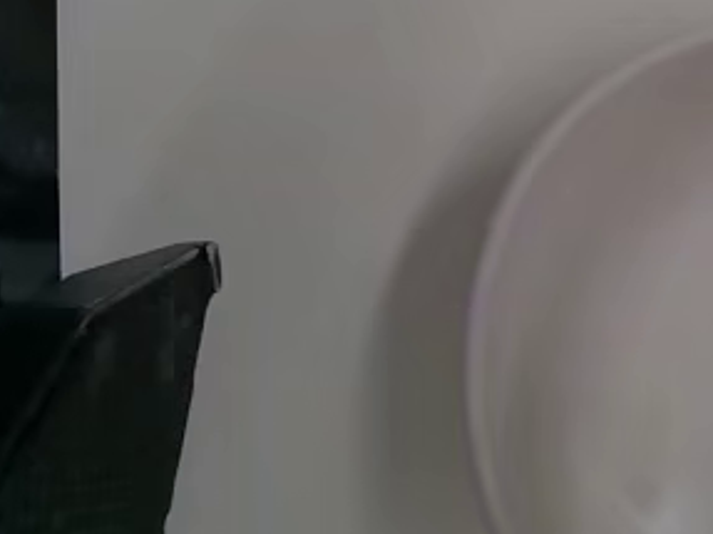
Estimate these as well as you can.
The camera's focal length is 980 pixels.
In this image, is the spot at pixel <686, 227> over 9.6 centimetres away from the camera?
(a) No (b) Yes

(b)

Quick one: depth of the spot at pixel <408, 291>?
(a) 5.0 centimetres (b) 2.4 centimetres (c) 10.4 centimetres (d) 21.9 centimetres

(d)

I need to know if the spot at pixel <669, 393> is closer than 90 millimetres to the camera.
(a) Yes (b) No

(b)

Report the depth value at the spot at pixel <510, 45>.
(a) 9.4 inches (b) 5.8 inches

(a)

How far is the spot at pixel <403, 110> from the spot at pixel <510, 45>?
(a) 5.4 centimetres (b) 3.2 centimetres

(b)

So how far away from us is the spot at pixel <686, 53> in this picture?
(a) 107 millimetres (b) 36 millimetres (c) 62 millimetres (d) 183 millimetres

(d)

